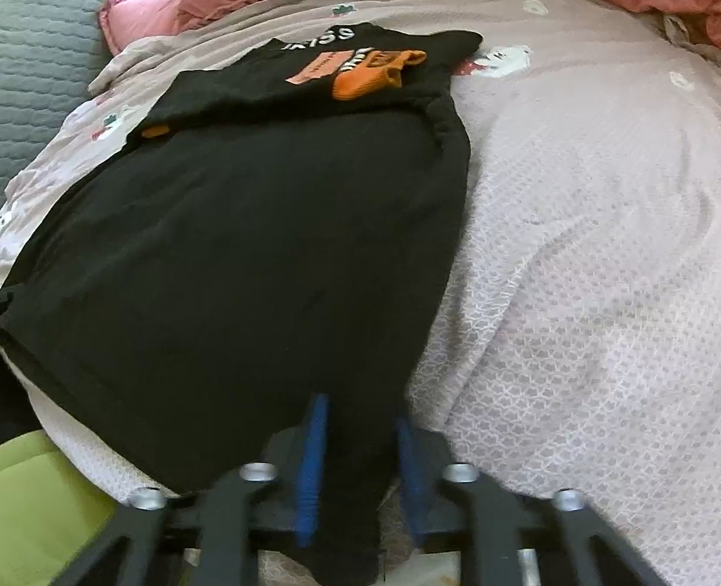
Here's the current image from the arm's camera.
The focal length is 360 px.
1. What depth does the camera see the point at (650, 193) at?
I'd estimate 0.145 meters.
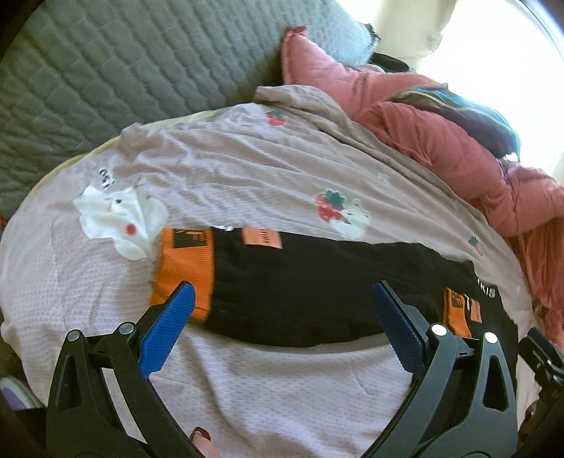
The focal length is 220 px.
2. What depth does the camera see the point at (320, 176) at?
I'd estimate 0.344 meters.
